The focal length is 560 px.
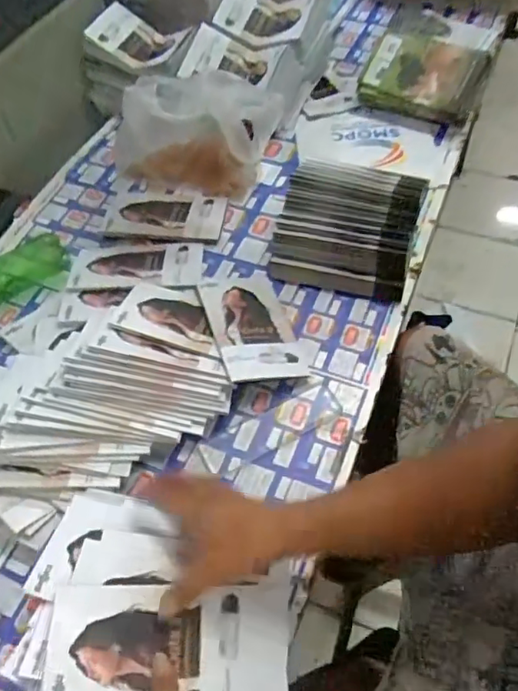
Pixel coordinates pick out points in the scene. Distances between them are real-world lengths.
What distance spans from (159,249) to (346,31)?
689 millimetres

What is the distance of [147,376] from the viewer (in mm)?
623

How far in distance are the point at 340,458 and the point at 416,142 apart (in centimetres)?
58.2

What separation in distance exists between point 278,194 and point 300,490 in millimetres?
478

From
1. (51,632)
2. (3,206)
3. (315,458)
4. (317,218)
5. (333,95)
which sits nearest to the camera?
(51,632)

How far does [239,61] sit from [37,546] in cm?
80.2

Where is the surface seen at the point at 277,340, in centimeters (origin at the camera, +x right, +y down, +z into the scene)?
(2.2, -0.6, 68.5)

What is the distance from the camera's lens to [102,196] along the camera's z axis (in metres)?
0.89

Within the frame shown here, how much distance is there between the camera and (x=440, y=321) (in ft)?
5.20

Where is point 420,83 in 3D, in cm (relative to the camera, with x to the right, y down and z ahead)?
(27.0, -43.7, 92.7)

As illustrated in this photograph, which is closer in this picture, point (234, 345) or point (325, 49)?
point (234, 345)

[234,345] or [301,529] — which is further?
[234,345]

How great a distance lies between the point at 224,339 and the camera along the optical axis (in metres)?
0.67

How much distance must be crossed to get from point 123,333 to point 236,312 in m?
0.14

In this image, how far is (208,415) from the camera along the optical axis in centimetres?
61.9

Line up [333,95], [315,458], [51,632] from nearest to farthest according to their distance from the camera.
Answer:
[51,632] < [315,458] < [333,95]

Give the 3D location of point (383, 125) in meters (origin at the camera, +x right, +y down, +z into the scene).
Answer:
(0.212, -0.375, 0.944)

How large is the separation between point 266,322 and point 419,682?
40.9cm

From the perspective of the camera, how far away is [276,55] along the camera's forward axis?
889mm

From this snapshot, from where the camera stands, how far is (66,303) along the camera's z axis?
0.72 meters

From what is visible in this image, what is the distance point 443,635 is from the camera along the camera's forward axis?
1.583 ft

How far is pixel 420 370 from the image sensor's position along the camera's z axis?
0.66 metres
